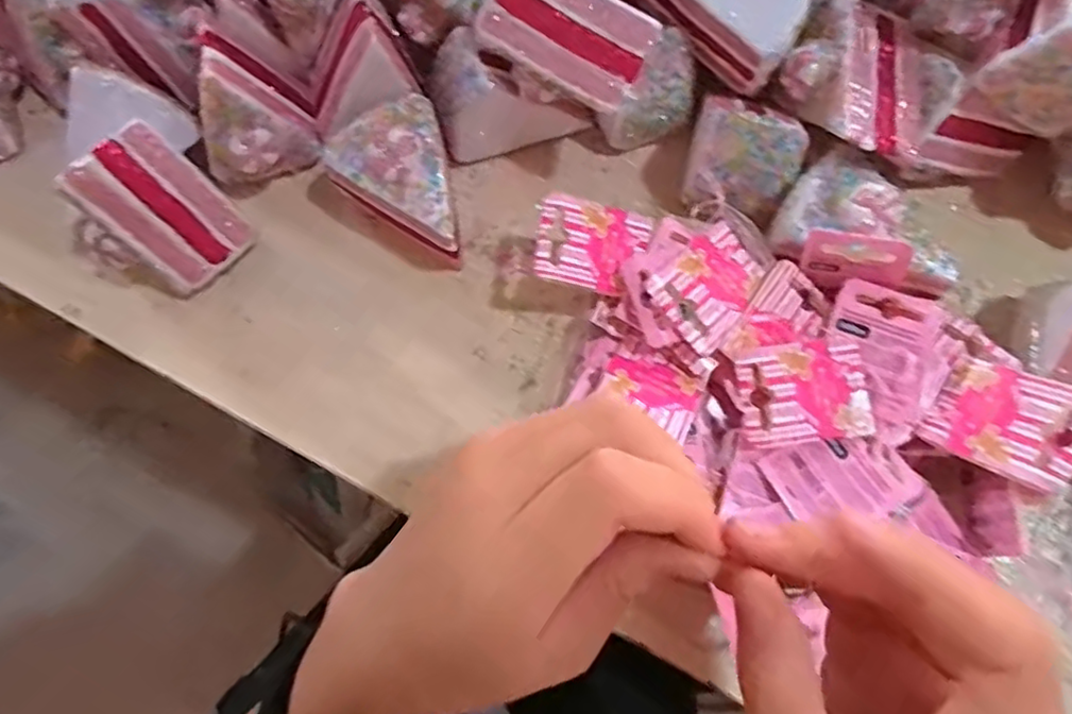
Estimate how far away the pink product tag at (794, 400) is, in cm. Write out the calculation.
Endpoints: (730, 393), (868, 393)
Actual size ≈ 6.4 cm
Size in pixels = 868 - 730 = 138 px
Focal length ≈ 660 px
Depth = focal length * actual size / size in pixels = 660 * 6.4 / 138 = 30.6 cm
